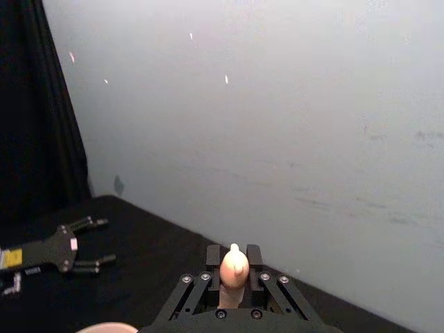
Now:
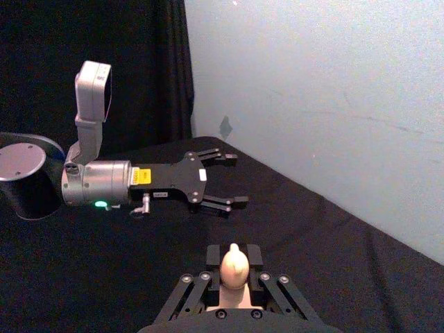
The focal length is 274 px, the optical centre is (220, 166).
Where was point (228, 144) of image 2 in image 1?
[123, 200]
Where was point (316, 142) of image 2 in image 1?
[187, 191]
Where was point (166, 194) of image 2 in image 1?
[38, 269]
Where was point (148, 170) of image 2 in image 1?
[19, 251]
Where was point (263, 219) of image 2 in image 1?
[149, 267]
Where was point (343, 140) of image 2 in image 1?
[204, 187]
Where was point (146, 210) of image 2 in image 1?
[17, 289]
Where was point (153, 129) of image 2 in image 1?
[47, 196]
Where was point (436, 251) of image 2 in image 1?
[276, 261]
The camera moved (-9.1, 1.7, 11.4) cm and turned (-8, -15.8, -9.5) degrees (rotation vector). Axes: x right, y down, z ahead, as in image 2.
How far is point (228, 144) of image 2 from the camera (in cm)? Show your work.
Match in image 1: (123, 200)
Lens distortion: small
With the camera's turn undone = (123, 200) rotated by (8, 15.8, 9.5) degrees = (201, 151)
Parallax in x = 201 - 228 = -27 px
Pixels from centre = 201 - 220 = -19 px
Depth = (focal length * move right - pixels from centre * move ahead) / parallax = (274 * (-9.1) - (-19) * 11.4) / (-27) = (-2493.4 - (-216.6)) / (-27) = -2276.8 / (-27) = 84.3 cm
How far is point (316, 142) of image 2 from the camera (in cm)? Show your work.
Match in image 1: (187, 191)
Lens distortion: small
With the camera's turn undone = (187, 191) rotated by (8, 15.8, 9.5) degrees = (262, 153)
Parallax in x = 262 - 316 = -54 px
Pixels from centre = 262 - 220 = 42 px
Depth = (focal length * move right - pixels from centre * move ahead) / parallax = (274 * (-9.1) - 42 * 11.4) / (-54) = (-2493.4 - 478.8) / (-54) = -2972.2 / (-54) = 55.0 cm
